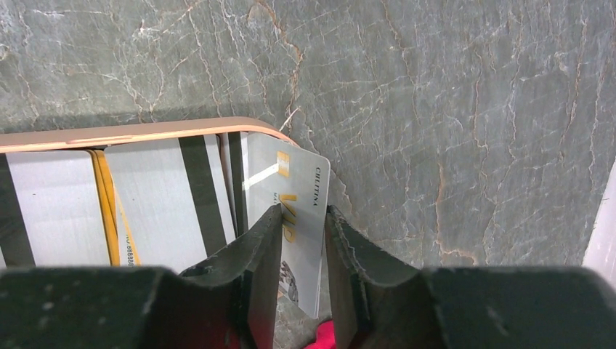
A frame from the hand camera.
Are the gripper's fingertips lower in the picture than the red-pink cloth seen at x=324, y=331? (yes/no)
No
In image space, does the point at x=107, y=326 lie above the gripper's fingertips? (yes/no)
No
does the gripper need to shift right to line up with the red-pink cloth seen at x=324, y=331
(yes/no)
Yes
